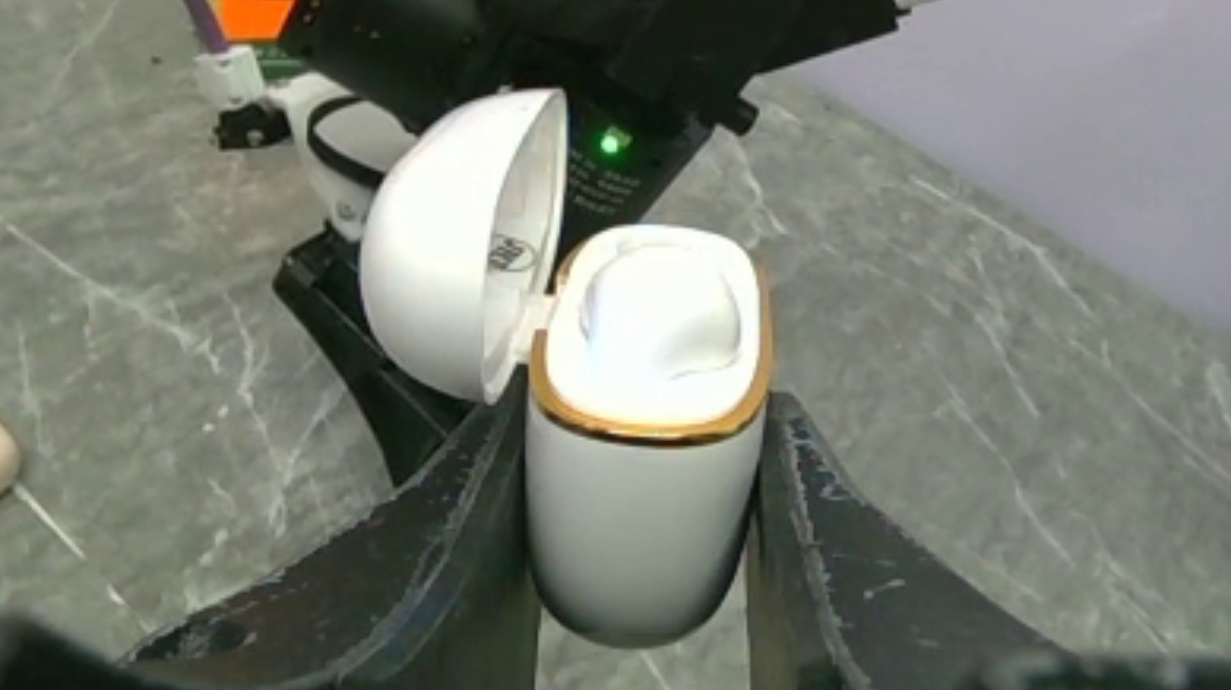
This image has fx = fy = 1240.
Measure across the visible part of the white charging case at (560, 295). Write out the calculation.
Actual size ≈ 5.7 cm
Edge pixels: (446, 117), (735, 567)
Size in the image = sqrt((735 - 446)^2 + (567 - 117)^2) = 535 px
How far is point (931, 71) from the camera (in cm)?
89.1
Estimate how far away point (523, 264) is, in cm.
13.5
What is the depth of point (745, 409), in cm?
11.2
